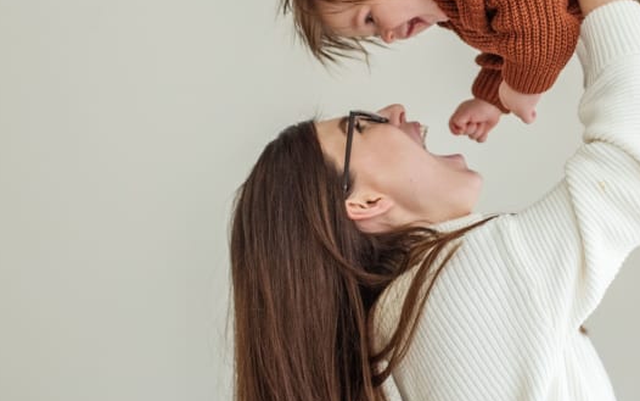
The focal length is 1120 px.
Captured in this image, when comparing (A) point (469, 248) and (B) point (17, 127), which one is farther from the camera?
(B) point (17, 127)

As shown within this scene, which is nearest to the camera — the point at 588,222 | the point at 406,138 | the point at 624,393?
the point at 588,222

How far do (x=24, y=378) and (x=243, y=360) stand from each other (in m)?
1.25

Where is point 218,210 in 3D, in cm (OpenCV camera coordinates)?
(-22, 2, 247)

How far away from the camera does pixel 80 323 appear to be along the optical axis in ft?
8.35

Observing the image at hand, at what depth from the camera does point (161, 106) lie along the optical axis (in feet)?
8.14

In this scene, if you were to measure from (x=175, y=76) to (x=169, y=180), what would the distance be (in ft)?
0.75

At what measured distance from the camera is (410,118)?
93.0 inches

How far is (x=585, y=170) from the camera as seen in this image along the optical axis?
1256 millimetres

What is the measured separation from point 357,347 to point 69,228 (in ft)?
4.09

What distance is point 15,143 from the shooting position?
254 cm

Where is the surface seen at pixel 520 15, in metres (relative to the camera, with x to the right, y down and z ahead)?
(0.24, -0.22, 1.34)

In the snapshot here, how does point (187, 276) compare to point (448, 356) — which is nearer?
point (448, 356)

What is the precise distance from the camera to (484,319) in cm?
132

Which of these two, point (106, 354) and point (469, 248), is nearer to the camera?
point (469, 248)

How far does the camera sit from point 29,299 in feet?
8.41

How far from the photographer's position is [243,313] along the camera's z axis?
1466 mm

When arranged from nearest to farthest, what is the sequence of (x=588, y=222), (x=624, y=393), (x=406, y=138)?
(x=588, y=222)
(x=406, y=138)
(x=624, y=393)

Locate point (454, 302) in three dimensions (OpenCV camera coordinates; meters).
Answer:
(0.16, 0.12, 1.33)

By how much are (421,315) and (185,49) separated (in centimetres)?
127

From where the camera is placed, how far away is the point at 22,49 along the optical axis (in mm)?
2530

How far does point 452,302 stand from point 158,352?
4.27ft

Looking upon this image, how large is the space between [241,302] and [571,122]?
1.08 m
